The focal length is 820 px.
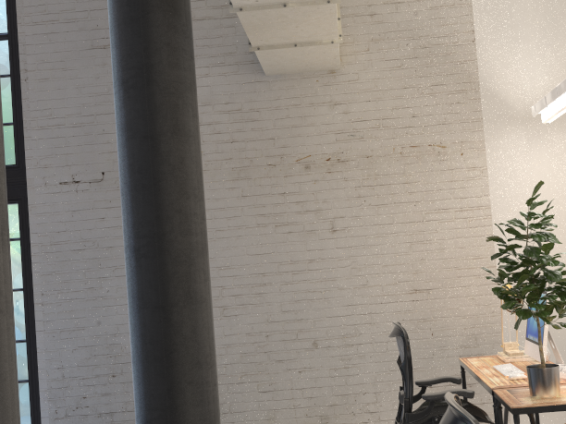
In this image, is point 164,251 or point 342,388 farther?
point 342,388

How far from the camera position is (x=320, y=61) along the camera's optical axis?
6.14m

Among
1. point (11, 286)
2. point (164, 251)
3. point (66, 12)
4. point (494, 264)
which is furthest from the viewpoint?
point (66, 12)

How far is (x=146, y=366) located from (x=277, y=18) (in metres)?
2.26

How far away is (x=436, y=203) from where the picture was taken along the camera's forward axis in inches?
249

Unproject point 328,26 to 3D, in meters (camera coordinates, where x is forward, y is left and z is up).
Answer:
(5.25, -0.29, 1.19)

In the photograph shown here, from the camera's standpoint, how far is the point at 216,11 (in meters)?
6.57

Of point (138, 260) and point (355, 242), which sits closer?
point (138, 260)

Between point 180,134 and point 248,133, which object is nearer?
point 180,134

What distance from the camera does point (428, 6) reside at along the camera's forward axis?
6426 mm

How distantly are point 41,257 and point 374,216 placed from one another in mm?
2635

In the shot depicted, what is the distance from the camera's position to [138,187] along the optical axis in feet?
16.7

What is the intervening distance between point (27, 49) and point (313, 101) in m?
2.33

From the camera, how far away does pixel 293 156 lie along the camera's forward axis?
6.45 metres

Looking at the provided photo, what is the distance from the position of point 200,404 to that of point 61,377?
1.90 meters

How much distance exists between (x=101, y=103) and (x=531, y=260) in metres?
3.89

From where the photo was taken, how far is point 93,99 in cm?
661

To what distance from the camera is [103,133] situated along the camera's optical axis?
659 centimetres

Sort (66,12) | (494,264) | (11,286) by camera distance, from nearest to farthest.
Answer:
(11,286) → (494,264) → (66,12)

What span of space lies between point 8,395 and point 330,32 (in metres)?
3.77

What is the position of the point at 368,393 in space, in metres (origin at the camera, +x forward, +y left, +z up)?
(6.29, -0.66, -1.40)

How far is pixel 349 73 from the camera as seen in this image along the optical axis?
6446 millimetres

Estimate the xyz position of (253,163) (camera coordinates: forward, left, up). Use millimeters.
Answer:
(6469, 226, 385)
